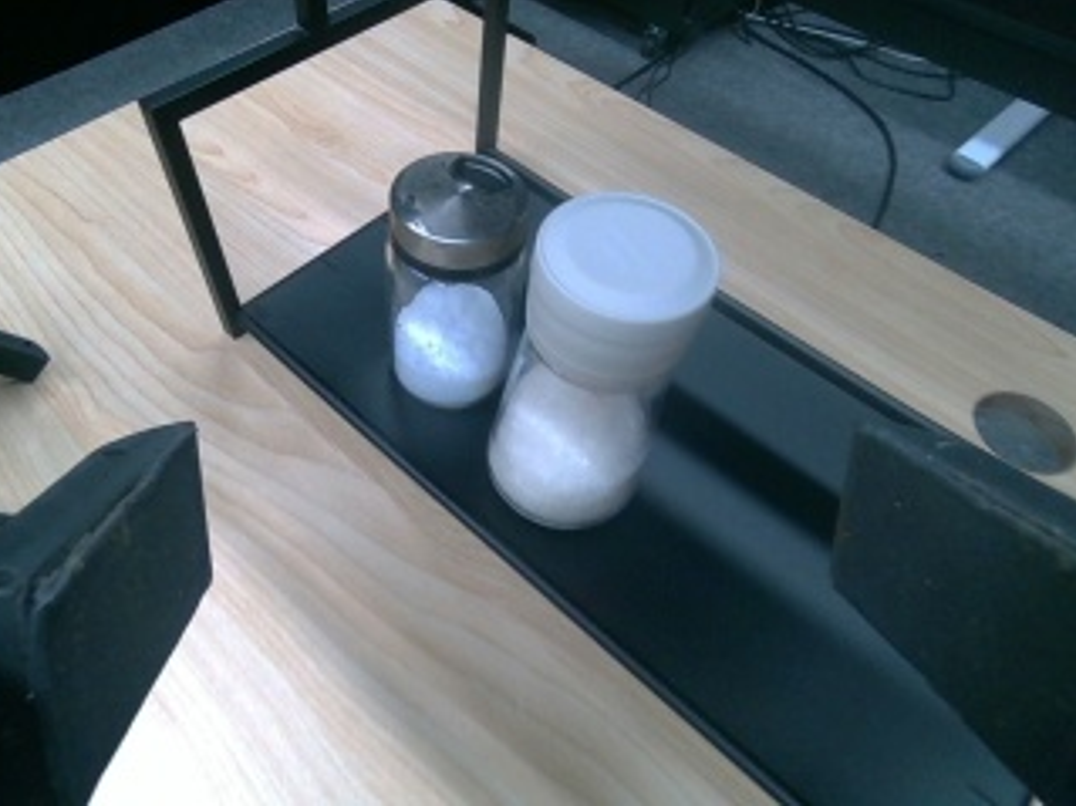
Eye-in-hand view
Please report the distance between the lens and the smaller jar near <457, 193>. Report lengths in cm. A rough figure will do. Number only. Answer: 28
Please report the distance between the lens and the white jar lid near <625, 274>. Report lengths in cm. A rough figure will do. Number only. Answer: 22
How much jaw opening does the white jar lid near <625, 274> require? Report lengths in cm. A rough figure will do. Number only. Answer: 5
